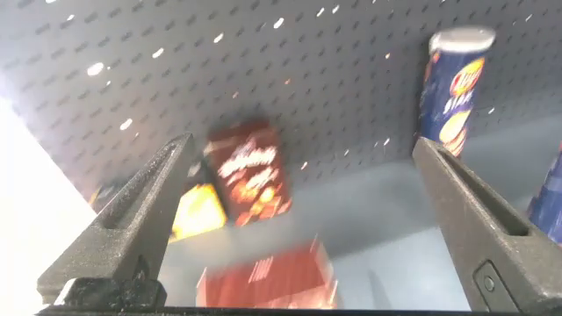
For this image, is the upright brown box at 250,171 less than 0.2m away from the camera? Format: JSON
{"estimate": false}
For this image, is the point at 540,94 less than 0.4m away from the camera? Format: JSON
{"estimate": false}
For this image, is the point at 133,168 less than 0.3m away from the camera? Format: JSON
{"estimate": false}
For this image, is the point at 513,82 less than 0.3m away from the camera? Format: JSON
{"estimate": false}
For this image, is the point at 381,218 less than 0.27m away from the camera? Format: JSON
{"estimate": false}
For this image, is the point at 487,163 less than 0.3m away from the camera? Format: JSON
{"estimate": false}
farther from camera: the point at 89,263 than the point at 510,99? Format: JSON
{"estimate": false}
